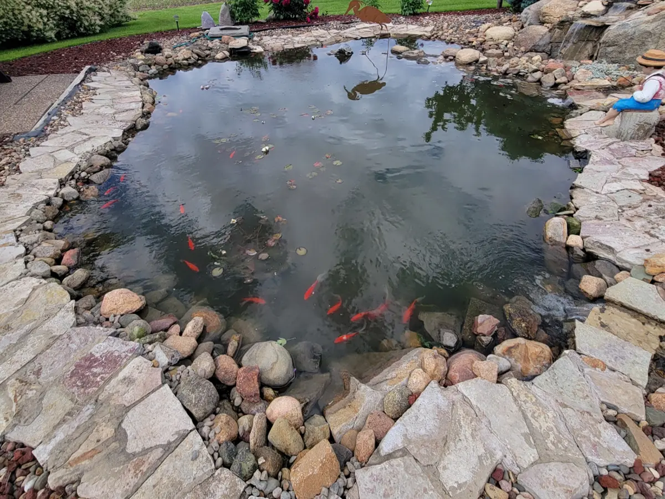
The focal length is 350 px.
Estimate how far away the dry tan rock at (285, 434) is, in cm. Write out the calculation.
Endpoints: (273, 424), (300, 451)
True size ≈ 27.6 cm
Apparent size = √((300 − 273)² + (451 − 424)²) = 38 px
Distance from the camera = focal length × true size / apparent size = 350 × 27.6 / 38 = 254.2 cm
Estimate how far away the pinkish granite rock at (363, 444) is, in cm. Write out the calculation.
Endpoints: (368, 428), (362, 464)
True size ≈ 24.6 cm
Apparent size = √((368 − 362)² + (464 − 428)²) = 36 px
Distance from the camera = focal length × true size / apparent size = 350 × 24.6 / 36 = 239.2 cm
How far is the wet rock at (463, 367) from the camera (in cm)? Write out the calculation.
Endpoints: (447, 371), (485, 358)
True size ≈ 33.6 cm
Apparent size = √((485 − 447)² + (371 − 358)²) = 40 px
Distance from the camera = focal length × true size / apparent size = 350 × 33.6 / 40 = 294.0 cm
